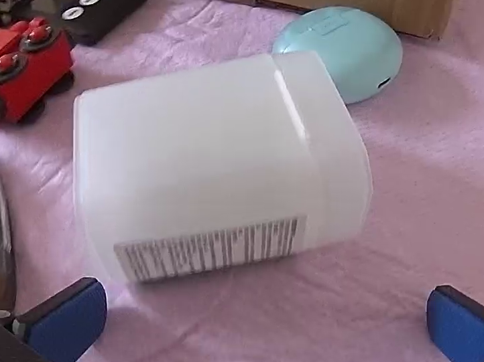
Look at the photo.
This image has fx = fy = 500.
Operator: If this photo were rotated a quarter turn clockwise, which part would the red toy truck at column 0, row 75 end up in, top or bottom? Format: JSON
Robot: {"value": "top"}
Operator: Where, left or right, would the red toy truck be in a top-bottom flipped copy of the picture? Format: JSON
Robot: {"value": "left"}
